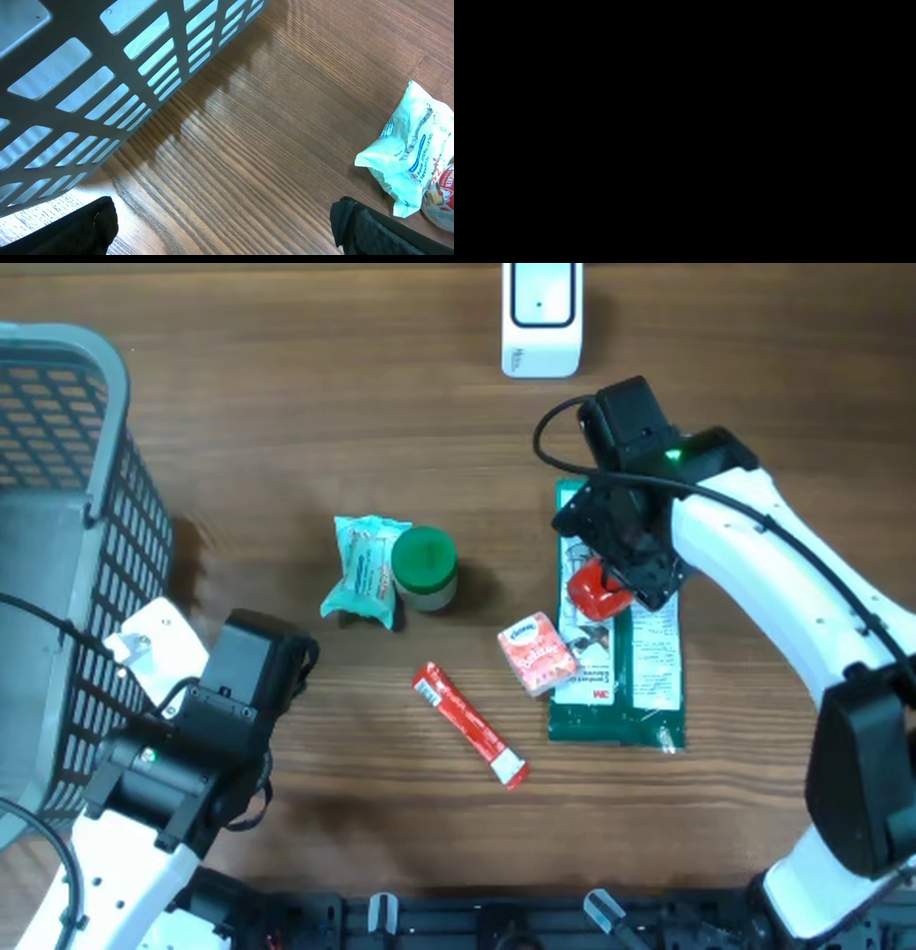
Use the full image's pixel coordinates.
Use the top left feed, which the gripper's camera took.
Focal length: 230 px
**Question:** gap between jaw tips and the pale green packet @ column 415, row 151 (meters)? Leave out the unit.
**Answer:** 0.215

